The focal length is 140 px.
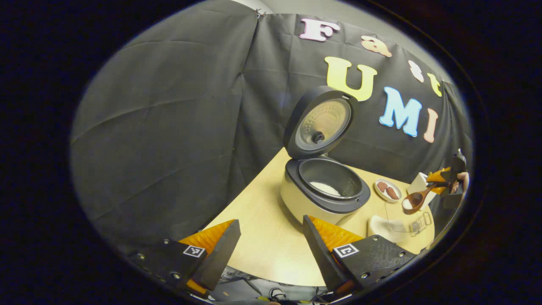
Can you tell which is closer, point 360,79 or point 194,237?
point 194,237

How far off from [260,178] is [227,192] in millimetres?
578

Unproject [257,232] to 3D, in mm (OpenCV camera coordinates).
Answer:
(-44, 261, 345)

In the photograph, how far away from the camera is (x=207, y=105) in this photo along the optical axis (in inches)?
26.01

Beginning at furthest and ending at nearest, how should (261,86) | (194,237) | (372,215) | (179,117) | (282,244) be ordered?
(261,86) → (179,117) → (372,215) → (282,244) → (194,237)

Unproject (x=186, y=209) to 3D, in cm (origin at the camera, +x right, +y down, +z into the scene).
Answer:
(-57.6, 40.6, 70.2)

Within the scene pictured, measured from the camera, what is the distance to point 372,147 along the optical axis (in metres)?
0.77

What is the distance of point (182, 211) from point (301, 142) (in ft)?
2.84

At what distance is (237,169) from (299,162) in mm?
766

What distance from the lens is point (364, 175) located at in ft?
2.48

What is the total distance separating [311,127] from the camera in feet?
1.30

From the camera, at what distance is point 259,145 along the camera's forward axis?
104.2 centimetres

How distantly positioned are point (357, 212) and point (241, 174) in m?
0.98

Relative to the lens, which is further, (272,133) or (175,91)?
(272,133)

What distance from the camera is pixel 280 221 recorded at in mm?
399

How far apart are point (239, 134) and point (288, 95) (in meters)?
0.48

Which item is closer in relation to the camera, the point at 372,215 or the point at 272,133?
the point at 372,215

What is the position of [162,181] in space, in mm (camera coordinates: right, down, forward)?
(-587, 154, 537)

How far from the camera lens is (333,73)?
0.64m

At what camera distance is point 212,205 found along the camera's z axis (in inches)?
36.25

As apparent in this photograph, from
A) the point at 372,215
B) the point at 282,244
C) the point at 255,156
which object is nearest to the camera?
the point at 282,244

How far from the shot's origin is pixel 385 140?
0.71 m

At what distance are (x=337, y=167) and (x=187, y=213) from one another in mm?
952
